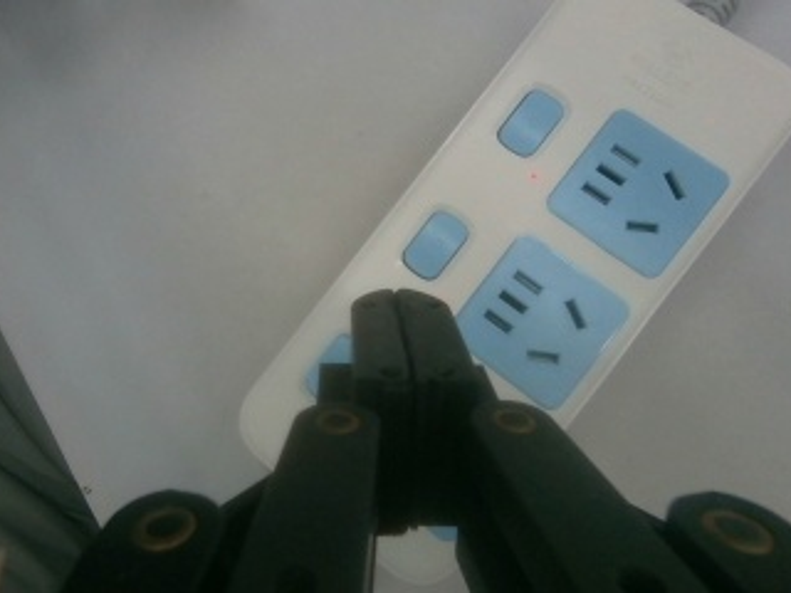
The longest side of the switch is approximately 0.02 m.
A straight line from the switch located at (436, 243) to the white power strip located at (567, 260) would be 0.03 m long.
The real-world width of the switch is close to 0.01 m.
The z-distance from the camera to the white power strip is 0.14 m.
